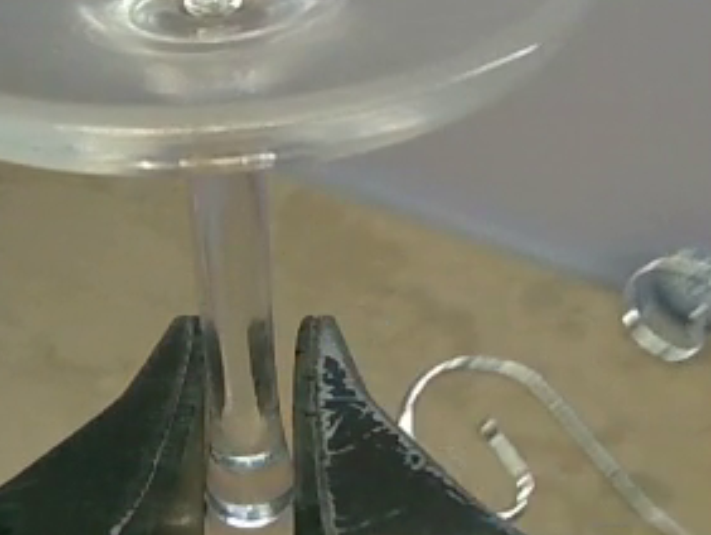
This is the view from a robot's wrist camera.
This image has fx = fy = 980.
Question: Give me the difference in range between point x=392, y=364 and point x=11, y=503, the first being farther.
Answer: Depth difference is 0.647 m.

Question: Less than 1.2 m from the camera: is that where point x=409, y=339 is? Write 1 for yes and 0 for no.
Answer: 1

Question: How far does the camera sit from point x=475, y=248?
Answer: It's about 0.838 m away.

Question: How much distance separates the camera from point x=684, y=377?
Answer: That's 0.811 m.

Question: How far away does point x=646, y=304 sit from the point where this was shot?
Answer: Roughly 0.812 m.

